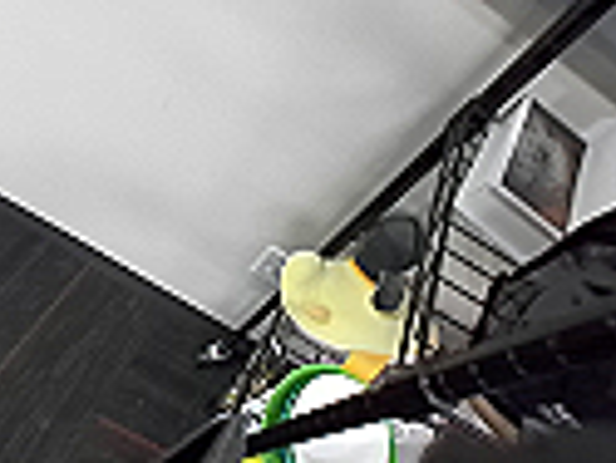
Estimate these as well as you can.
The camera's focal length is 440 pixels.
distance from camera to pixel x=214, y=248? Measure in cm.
Looks like 92.4 cm.

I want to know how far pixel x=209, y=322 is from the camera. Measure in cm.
About 122.9 cm.

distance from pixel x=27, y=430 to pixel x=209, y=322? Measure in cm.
Looks like 48.2 cm.

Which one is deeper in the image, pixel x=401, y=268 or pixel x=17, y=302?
Farther: pixel x=17, y=302

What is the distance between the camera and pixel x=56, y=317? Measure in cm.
Estimated at 107.9 cm.

